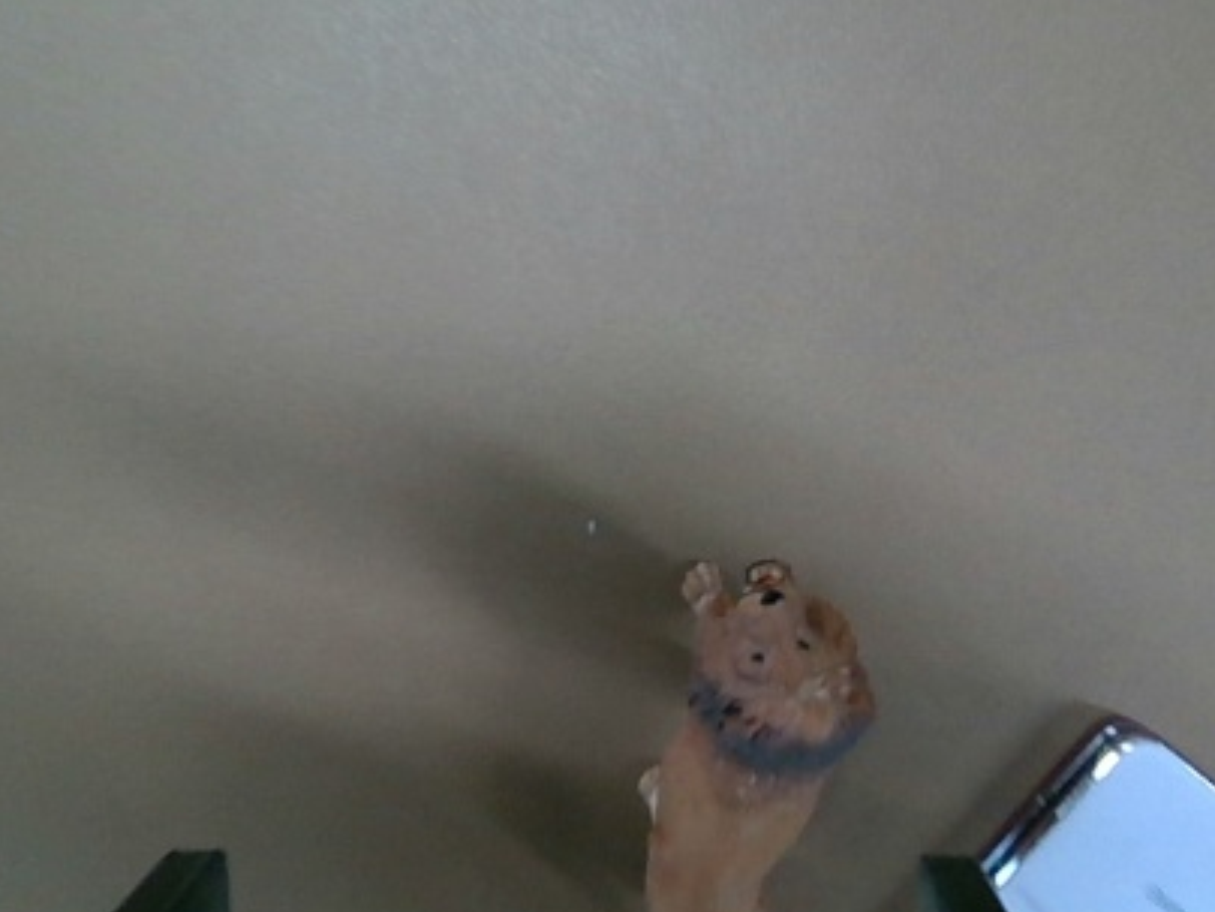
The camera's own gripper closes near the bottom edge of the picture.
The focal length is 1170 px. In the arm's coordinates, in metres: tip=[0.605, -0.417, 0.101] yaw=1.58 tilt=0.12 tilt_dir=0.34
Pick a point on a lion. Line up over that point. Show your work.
Lion: at (777, 699)
Spot straight below the gripper: (587, 612)
Error right in the picture: about 0.035 m
Error up in the picture: about 0.007 m, ignoring height (the point only appears below the landing spot because of the viewpoint)
Picture right, in the arm's axes = (cos(yaw), sin(yaw)) = (cos(1.58), sin(1.58)) = (-0.009, 1.000)
Picture up, in the arm's axes = (-sin(yaw), cos(yaw)) = (-1.000, -0.009)
Move = error right * picture right + error up * picture up = 0.035 * (-0.009, 1.000) + 0.007 * (-1.000, -0.009) = (-0.007, 0.035) m
New position = tip + move = (0.605, -0.417) + (-0.007, 0.035) = (0.598, -0.382) m
Length of the move = sqrt((-0.007)^2 + 0.035^2) = 0.036 m
Lined up to begin with (within 0.02 m)? 0.036 >= 0.02, so no
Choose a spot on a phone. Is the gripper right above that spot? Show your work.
Phone: at (1153, 892)
Spot straight below the gripper: (587, 612)
Error right in the picture: about 0.134 m
Error up in the picture: about -0.072 m
Picture right, in the arm's axes = (cos(yaw), sin(yaw)) = (cos(1.58), sin(1.58)) = (-0.009, 1.000)
Picture up, in the arm's axes = (-sin(yaw), cos(yaw)) = (-1.000, -0.009)
Move = error right * picture right + error up * picture up = 0.134 * (-0.009, 1.000) + (-0.072) * (-1.000, -0.009) = (0.071, 0.135) m
New position = tip + move = (0.605, -0.417) + (0.071, 0.135) = (0.676, -0.282) m
Length of the move = sqrt(0.071^2 + 0.135^2) = 0.153 m
Lined up (within 0.02 m)? 0.153 >= 0.02, so no
